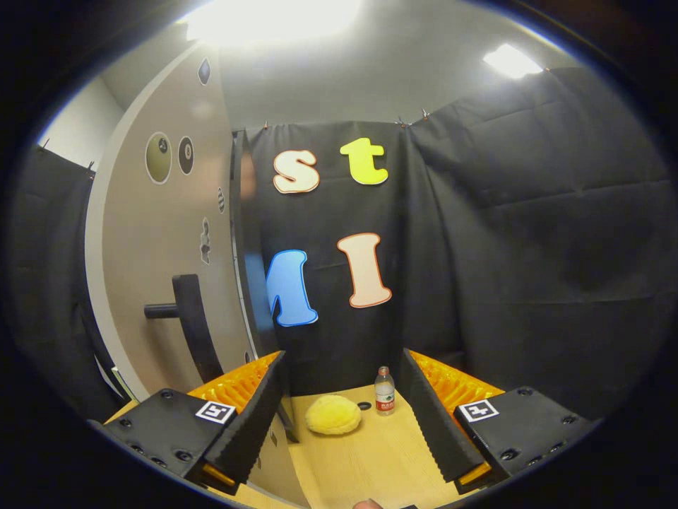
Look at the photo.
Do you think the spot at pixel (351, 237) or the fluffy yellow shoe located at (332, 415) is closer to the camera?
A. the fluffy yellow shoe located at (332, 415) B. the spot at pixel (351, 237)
A
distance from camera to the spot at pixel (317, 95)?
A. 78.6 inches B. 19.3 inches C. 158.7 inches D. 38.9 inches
D
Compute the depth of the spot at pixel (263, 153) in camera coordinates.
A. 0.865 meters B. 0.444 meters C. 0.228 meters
A
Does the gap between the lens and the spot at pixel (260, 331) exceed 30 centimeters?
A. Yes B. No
A
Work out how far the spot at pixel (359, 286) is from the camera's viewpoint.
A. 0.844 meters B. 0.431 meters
A
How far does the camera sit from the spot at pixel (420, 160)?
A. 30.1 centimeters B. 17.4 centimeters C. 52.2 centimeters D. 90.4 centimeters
D
